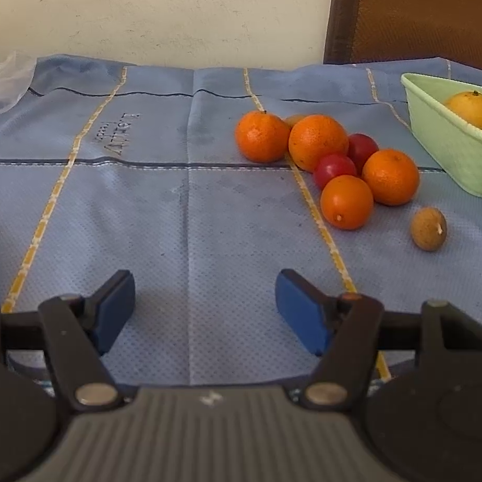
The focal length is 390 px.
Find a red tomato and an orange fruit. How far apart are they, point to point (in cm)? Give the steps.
Red tomato: at (333, 164), depth ≈ 22.6 cm
Orange fruit: at (390, 173), depth ≈ 21.9 cm
Difference across the image ≈ 3.6 cm
Depth difference = 22.6 − 21.9 = 0.7 cm
Straight-line distance = √(difference across the image² + depth difference²) = √(3.6² + 0.7²) = 3.7 cm
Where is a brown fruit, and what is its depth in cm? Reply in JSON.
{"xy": [429, 225], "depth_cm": 18.7}
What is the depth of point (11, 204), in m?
0.215
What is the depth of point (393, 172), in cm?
21.9
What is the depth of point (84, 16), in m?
0.448
